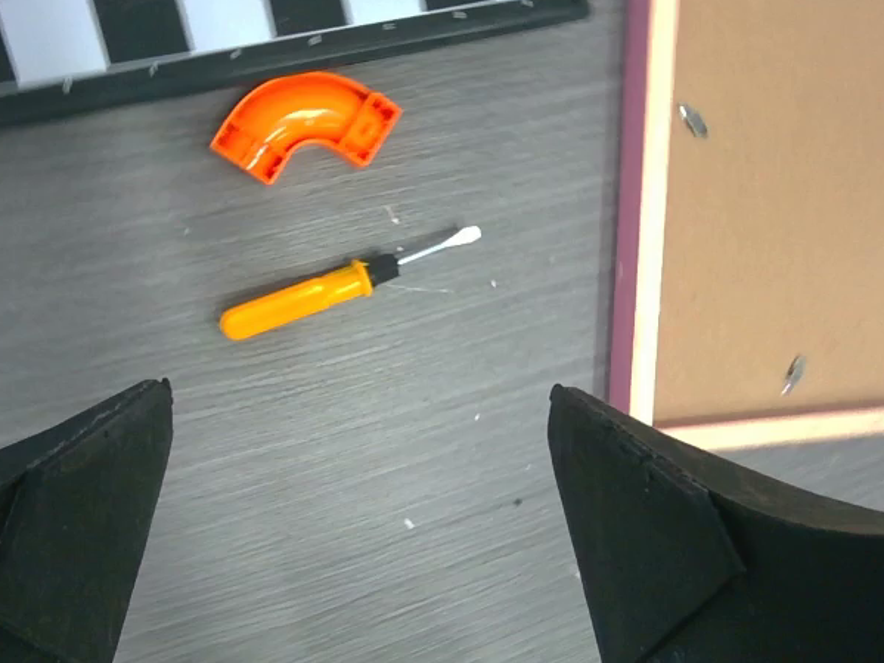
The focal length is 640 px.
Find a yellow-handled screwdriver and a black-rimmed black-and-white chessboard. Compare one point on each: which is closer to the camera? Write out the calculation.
Yellow-handled screwdriver: at (331, 288), depth ≈ 31.0 cm
Black-rimmed black-and-white chessboard: at (6, 42), depth ≈ 26.2 cm
Compare the depths: 26.2 < 31.0
Answer: black-rimmed black-and-white chessboard
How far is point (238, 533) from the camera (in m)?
0.330
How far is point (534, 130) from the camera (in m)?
0.338
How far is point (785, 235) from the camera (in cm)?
37.4
